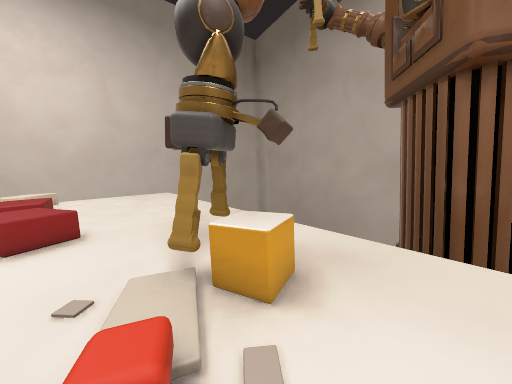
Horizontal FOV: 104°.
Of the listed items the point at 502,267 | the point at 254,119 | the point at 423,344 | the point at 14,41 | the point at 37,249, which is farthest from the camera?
the point at 14,41

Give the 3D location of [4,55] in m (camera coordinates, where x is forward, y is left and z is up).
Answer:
(1.376, 1.736, 0.942)

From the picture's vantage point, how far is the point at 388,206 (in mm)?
1514

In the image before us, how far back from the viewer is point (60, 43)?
153.3 centimetres

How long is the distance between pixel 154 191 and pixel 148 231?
179.6cm

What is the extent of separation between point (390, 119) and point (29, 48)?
2.67 m

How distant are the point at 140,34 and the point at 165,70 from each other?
32.9 centimetres

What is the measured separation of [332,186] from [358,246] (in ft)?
5.67

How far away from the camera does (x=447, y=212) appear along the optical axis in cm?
46.2

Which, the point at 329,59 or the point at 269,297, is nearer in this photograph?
the point at 269,297

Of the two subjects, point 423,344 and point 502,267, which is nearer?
point 423,344

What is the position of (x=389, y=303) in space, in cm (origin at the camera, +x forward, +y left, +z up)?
(15.0, -10.0, -8.4)

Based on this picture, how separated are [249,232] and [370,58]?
6.340 ft

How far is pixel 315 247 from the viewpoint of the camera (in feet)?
0.86

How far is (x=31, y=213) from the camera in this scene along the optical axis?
1.080 feet

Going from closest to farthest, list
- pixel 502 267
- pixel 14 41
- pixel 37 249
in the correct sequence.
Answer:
pixel 37 249, pixel 502 267, pixel 14 41

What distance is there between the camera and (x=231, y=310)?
0.15 m

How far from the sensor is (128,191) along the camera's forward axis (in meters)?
1.85

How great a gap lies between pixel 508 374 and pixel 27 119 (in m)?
2.33

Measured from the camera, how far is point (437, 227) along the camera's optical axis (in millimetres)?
465

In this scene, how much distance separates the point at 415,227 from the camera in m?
0.54

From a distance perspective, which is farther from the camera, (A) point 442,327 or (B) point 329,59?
(B) point 329,59

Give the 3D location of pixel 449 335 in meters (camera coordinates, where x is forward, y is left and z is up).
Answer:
(0.119, -0.116, -0.086)
